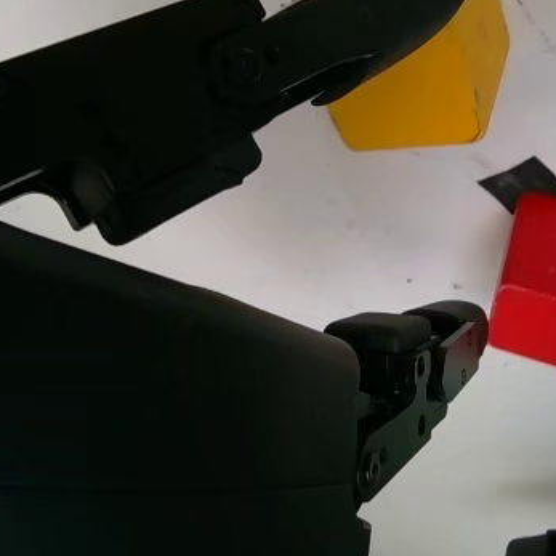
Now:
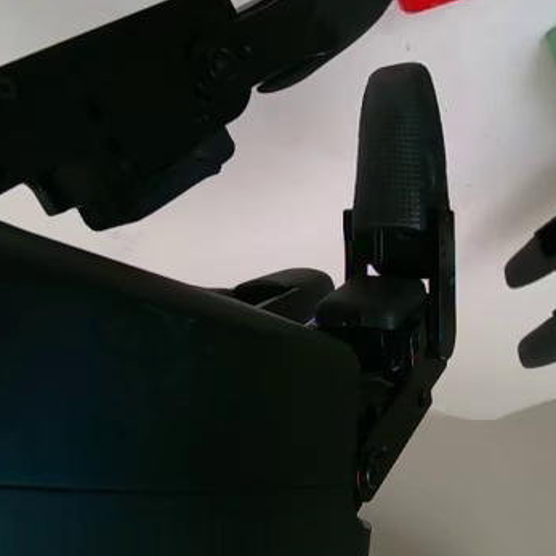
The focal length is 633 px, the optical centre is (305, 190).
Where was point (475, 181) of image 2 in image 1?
[526, 466]
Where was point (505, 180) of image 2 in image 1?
[554, 478]
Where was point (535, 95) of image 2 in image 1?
out of view
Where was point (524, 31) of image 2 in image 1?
out of view
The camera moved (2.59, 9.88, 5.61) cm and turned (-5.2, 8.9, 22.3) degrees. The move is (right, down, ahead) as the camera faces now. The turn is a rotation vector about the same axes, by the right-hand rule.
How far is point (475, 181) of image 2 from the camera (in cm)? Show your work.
Match in image 1: (526, 466)
Lens distortion: small
Corrected for the turn = (526, 466) rotated by (5.2, -8.9, -22.3) degrees = (488, 312)
Parallax in y = 312 - 181 = 131 px
Pixels from centre = 312 - 190 = 122 px
Depth = (focal length · move down - pixels from centre · move ahead) / parallax = (633 · 9.88 - 122 · 5.61) / 131 = (6254.04 - 684.42) / 131 = 5569.62 / 131 = 42.5 cm
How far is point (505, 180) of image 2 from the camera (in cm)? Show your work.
Match in image 1: (554, 478)
Lens distortion: small
Corrected for the turn = (554, 478) rotated by (5.2, -8.9, -22.3) degrees = (514, 312)
Parallax in y = 312 - 180 = 132 px
Pixels from centre = 312 - 190 = 122 px
Depth = (focal length · move down - pixels from centre · move ahead) / parallax = (633 · 9.88 - 122 · 5.61) / 132 = (6254.04 - 684.42) / 132 = 5569.62 / 132 = 42.2 cm
